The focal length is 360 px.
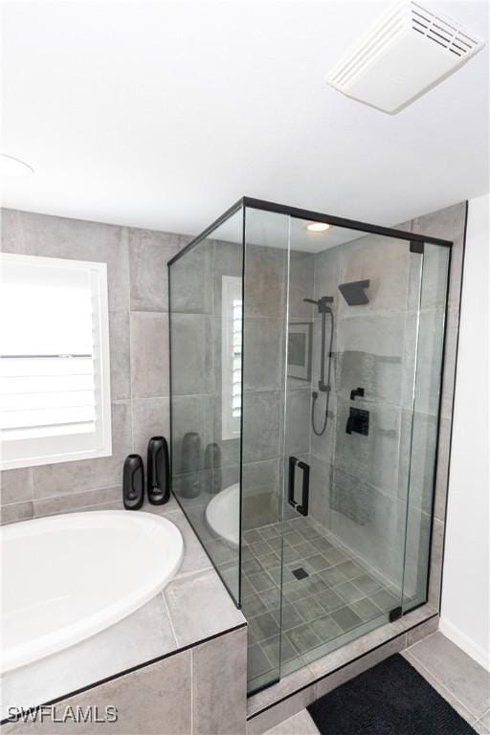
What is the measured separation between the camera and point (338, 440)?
208 centimetres

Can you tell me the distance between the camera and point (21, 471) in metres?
2.09

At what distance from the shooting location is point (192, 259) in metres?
1.97

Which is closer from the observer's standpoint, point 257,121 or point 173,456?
point 257,121

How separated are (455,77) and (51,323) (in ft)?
6.84

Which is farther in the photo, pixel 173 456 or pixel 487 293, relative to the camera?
pixel 173 456

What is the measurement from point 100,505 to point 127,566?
46cm

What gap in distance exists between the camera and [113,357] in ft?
7.43

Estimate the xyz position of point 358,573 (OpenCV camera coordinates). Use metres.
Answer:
(0.69, 1.26, 2.16)

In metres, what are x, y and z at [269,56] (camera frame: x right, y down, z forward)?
(0.06, -0.75, 0.86)

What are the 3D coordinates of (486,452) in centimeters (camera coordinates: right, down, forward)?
(121, 43, 178)

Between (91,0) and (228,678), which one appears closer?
(91,0)

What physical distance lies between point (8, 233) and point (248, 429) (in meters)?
1.72

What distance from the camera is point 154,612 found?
1.48 meters

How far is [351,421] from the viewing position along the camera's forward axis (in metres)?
2.11

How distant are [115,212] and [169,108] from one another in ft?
3.49

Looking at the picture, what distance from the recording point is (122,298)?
2266 mm

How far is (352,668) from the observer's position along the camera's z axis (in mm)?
1751

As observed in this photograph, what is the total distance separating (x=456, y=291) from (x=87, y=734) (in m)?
2.40

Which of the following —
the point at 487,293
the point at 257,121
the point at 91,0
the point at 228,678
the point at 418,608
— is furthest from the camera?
the point at 418,608

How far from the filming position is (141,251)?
7.53 ft

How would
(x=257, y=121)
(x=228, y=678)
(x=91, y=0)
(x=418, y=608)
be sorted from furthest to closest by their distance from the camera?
1. (x=418, y=608)
2. (x=228, y=678)
3. (x=257, y=121)
4. (x=91, y=0)

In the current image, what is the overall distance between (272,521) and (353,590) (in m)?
0.93
